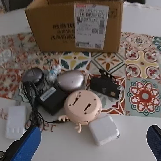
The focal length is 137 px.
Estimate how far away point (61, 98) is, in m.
0.273
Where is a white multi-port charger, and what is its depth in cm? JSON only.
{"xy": [15, 121], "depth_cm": 25.9}
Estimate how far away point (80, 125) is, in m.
0.238
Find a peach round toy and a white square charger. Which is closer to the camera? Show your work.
Peach round toy: pixel (82, 106), depth ≈ 25.1 cm
White square charger: pixel (104, 132), depth ≈ 22.8 cm
Compare the depths: 22.8 < 25.1
Closer to the camera: white square charger
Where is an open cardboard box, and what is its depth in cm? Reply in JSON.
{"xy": [78, 24], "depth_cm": 29.6}
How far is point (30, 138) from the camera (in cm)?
9.3
